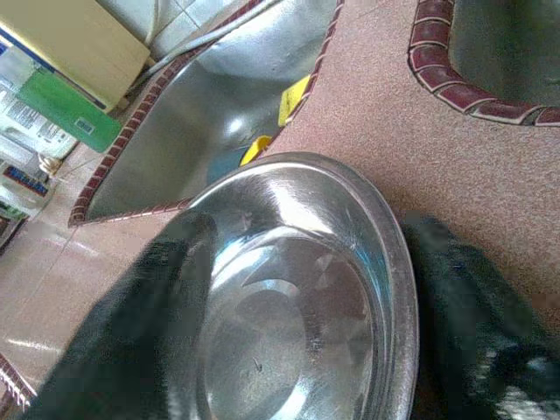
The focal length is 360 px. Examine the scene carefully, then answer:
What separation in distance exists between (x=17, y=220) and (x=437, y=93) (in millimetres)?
847

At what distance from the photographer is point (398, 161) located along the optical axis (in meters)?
0.13

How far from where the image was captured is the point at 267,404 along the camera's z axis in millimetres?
113

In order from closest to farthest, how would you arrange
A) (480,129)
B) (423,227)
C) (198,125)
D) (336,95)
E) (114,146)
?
1. (423,227)
2. (480,129)
3. (336,95)
4. (114,146)
5. (198,125)

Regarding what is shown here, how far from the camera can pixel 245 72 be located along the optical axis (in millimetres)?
541

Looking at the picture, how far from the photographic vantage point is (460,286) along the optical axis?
0.07 m

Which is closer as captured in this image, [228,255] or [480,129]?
[480,129]

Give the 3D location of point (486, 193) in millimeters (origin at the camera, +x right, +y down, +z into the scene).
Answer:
(59, -3, 102)

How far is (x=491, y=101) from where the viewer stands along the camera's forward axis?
124 mm

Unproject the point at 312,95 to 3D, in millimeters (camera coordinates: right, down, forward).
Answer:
(19, -64, 206)

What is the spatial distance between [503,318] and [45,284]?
42.2 centimetres

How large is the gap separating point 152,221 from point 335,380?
0.20 meters

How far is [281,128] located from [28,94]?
46.1 centimetres

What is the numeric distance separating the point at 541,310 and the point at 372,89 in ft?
0.40

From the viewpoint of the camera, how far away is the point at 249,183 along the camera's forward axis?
0.478 ft

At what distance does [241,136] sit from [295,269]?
0.50 meters

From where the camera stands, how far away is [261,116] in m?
0.59

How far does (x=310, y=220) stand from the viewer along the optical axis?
0.438 feet

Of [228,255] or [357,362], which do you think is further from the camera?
[228,255]

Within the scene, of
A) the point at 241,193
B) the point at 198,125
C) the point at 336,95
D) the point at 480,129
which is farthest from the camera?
the point at 198,125

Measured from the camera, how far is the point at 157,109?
57.2 cm

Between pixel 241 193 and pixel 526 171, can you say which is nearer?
pixel 526 171

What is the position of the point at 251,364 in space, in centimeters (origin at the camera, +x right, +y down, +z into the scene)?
(-1.0, 5.6, 12.5)
